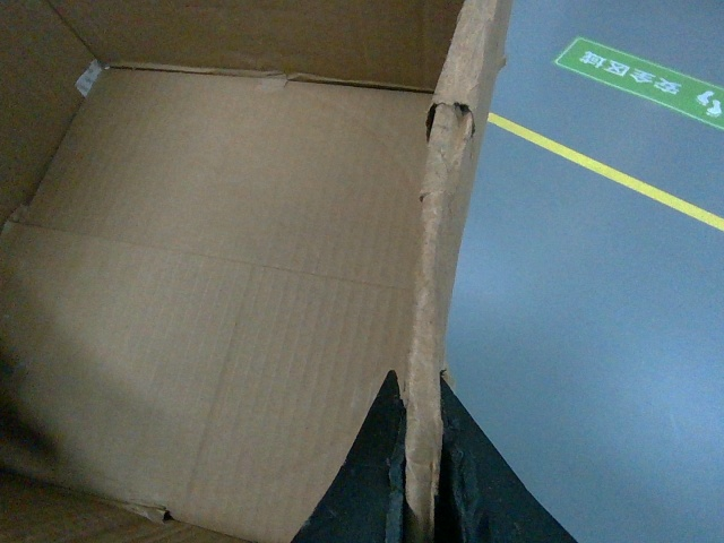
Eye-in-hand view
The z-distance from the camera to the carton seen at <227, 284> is 27 cm.
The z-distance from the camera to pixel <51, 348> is 27 cm.
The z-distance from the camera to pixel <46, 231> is 30 cm.
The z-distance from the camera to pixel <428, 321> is 7 cm.
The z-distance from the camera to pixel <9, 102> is 30 cm.
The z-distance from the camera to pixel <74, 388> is 26 cm.
